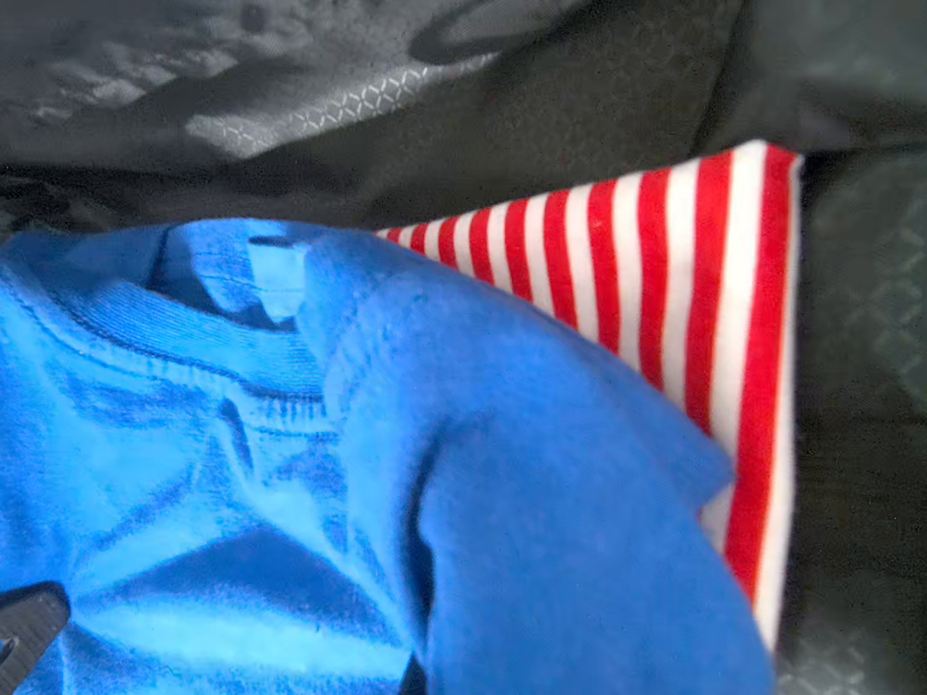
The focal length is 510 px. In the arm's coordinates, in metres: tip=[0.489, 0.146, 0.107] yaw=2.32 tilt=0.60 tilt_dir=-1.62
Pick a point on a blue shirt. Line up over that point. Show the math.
Blue shirt: pixel (126, 472)
Spot straight below the gripper: (483, 615)
Offset right in the image ≈ -0.112 m
Offset up in the image ≈ 0.019 m
Image right, in the arm's axes = (cos(yaw), sin(yaw)) = (cos(2.32), sin(2.32)) = (-0.681, 0.732)
Image up, in the arm's axes = (-sin(yaw), cos(yaw)) = (-0.732, -0.681)
Move = offset right × image right + offset up × image up = -0.112 × (-0.681, 0.732) + 0.019 × (-0.732, -0.681) = (0.062, -0.095) m
New position = tip + move = (0.489, 0.146) + (0.062, -0.095) = (0.551, 0.051) m
Distance to move = √(0.062² + (-0.095)²) = 0.113 m
Lined up before the move (within 0.02 m)? 0.113 ≥ 0.02, so no
